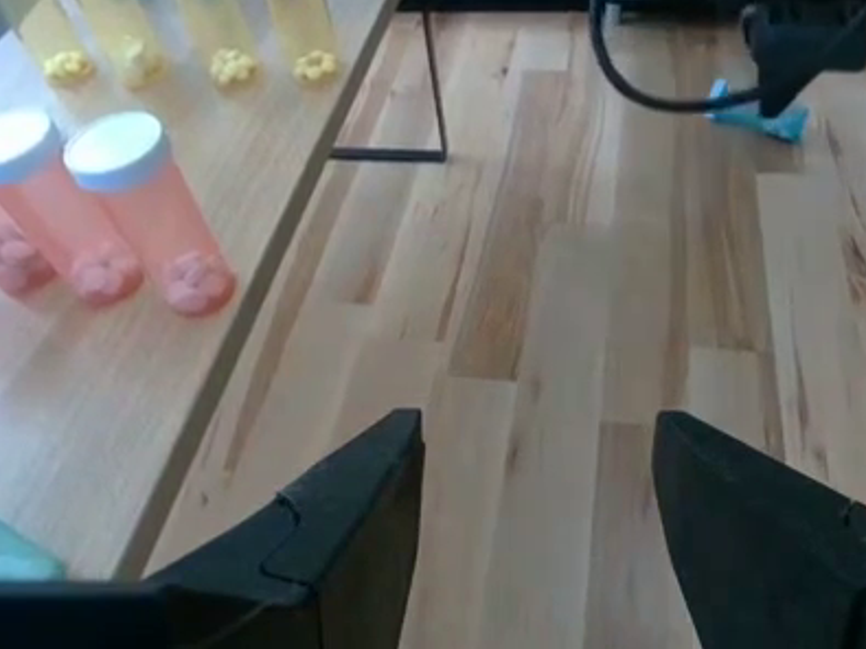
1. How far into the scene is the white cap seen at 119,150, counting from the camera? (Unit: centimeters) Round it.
18
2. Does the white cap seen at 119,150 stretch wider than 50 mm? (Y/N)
N
